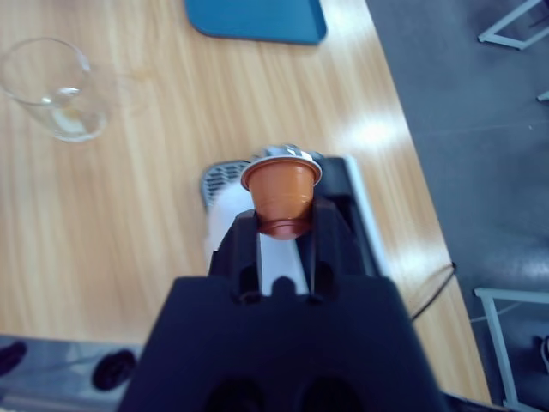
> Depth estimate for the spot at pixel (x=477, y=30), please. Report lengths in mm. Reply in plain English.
The spot at pixel (x=477, y=30) lies at roughly 2034mm from the camera.
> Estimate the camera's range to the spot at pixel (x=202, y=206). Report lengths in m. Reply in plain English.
In this image, the depth of the spot at pixel (x=202, y=206) is roughly 0.332m.
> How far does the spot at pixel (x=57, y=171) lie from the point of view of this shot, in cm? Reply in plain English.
The camera is separated from the spot at pixel (x=57, y=171) by 28.2cm.
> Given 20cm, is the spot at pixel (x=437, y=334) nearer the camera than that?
No.
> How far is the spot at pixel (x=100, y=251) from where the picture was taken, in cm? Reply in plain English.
The z-distance from the camera to the spot at pixel (x=100, y=251) is 28.5cm.
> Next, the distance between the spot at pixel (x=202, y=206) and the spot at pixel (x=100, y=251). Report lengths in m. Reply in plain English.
A straight line from the spot at pixel (x=202, y=206) to the spot at pixel (x=100, y=251) would be 0.123m long.
